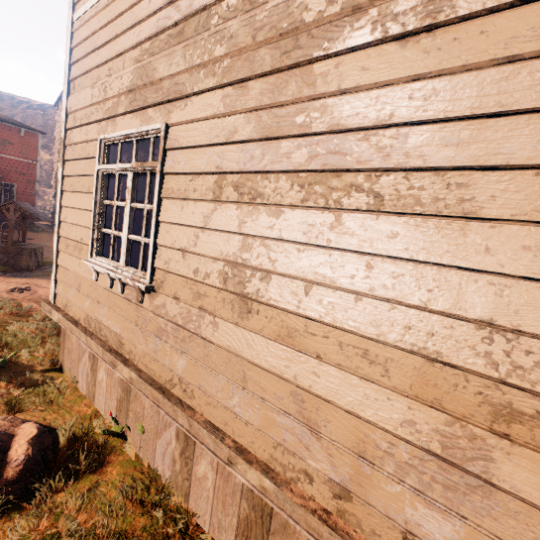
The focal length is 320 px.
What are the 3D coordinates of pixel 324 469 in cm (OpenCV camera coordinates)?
(31, 113, 184)

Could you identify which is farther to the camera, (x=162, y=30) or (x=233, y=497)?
(x=162, y=30)

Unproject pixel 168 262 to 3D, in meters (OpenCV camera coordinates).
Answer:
(-0.90, -0.07, 2.78)

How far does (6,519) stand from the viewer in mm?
2502

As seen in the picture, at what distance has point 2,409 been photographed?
146 inches

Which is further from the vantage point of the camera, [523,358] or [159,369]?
[159,369]

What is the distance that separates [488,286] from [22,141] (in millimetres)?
27373

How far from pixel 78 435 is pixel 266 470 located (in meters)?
2.41

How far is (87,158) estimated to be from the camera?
12.7 feet

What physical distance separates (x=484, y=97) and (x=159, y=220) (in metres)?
2.46

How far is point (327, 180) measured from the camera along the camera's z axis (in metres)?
1.81

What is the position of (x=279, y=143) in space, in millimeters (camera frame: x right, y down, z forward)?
(61, -814, 2015)

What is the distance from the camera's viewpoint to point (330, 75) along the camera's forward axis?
1778 mm

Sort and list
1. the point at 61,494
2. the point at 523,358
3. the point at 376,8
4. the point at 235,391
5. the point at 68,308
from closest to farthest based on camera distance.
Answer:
the point at 523,358 < the point at 376,8 < the point at 235,391 < the point at 61,494 < the point at 68,308

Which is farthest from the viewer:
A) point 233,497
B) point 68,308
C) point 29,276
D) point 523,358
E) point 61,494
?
point 29,276

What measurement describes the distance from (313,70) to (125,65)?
2.51 metres

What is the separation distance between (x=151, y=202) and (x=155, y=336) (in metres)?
3.36

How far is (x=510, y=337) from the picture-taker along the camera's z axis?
1313mm

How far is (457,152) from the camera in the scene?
140cm

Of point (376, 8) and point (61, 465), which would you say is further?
point (61, 465)

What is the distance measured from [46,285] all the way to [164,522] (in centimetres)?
906

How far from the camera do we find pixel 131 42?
317 centimetres

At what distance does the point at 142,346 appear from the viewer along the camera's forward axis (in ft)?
10.1
